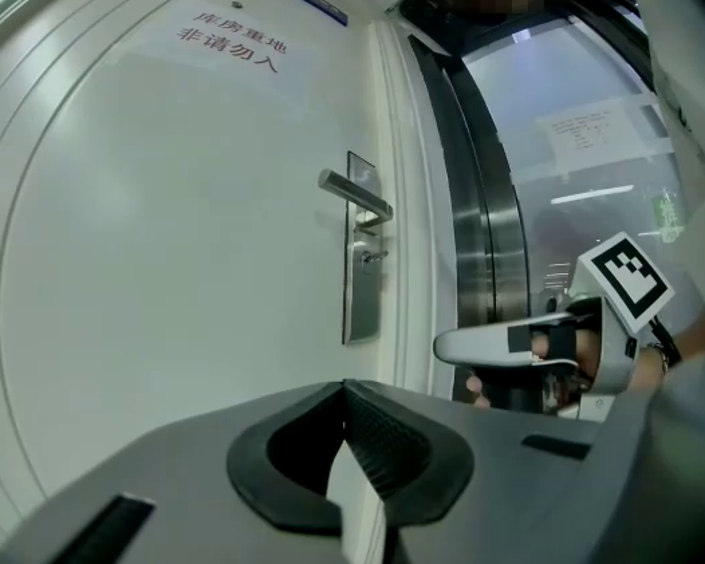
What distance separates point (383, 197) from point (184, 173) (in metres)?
0.326

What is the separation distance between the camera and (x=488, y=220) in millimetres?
606

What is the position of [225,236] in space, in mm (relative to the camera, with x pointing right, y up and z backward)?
(-141, 52, -201)

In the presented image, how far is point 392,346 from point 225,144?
1.294ft

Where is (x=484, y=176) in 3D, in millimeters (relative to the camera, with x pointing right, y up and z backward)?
(482, 382, -623)

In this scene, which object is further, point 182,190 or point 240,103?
point 240,103

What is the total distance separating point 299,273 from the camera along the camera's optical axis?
0.259 metres

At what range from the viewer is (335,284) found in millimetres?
296

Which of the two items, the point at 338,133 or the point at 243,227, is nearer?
the point at 243,227

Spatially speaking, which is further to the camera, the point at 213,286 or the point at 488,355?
the point at 213,286

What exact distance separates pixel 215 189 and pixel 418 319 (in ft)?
1.245

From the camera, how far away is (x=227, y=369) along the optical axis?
19.2 cm

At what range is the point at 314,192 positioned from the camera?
0.283 metres

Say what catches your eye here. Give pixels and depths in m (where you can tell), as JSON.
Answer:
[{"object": "white door", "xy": [150, 251]}, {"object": "lever handle", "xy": [355, 192], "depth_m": 0.237}, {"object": "key", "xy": [371, 253], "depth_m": 0.341}, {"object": "lock plate", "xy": [362, 294], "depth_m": 0.326}]

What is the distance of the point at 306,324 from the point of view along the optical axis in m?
0.260

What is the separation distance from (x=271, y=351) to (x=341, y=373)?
118mm

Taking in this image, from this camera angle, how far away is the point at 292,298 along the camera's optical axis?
251mm

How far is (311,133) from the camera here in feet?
0.942
